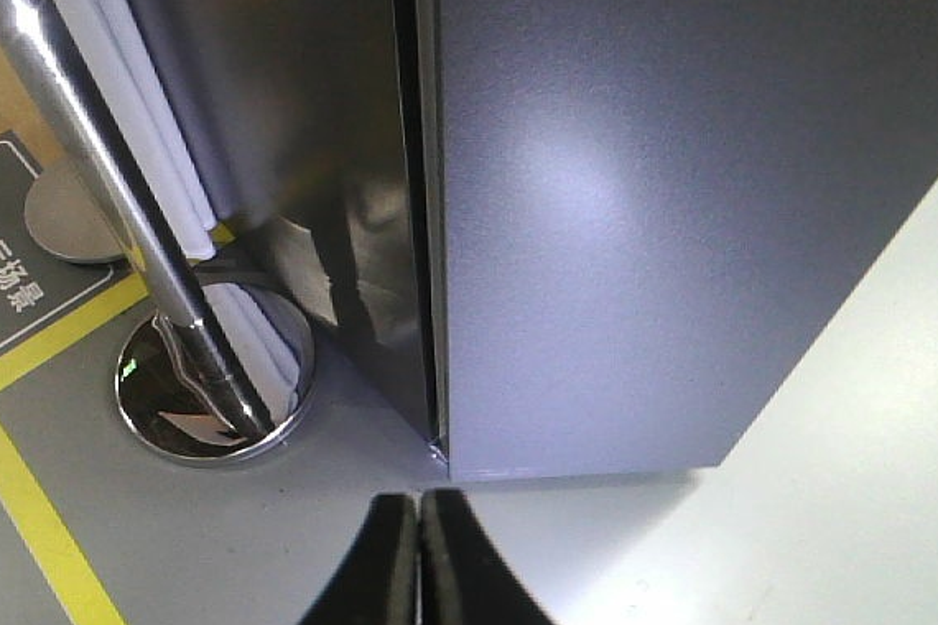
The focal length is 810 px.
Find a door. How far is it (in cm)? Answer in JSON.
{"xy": [650, 222], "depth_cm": 60.7}
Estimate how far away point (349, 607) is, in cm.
8.4
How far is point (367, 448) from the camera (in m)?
1.18
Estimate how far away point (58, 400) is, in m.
1.24
